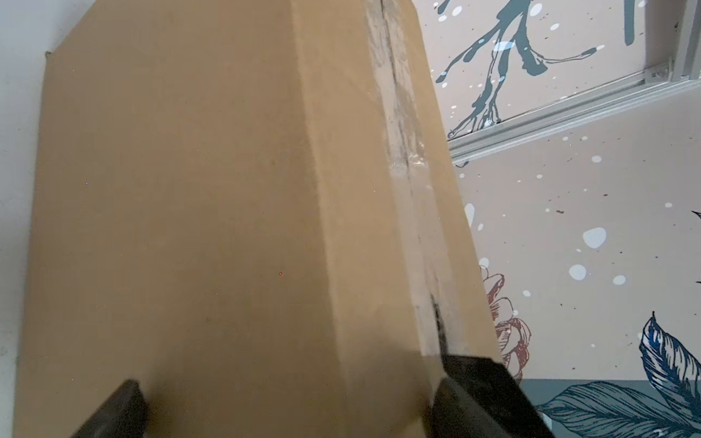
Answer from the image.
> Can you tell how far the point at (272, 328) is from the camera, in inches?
3 in
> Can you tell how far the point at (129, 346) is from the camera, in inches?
4 in
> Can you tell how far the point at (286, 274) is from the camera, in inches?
3 in
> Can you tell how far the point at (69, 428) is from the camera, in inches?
4 in
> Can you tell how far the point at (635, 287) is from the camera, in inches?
26 in
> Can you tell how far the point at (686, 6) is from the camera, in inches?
21 in
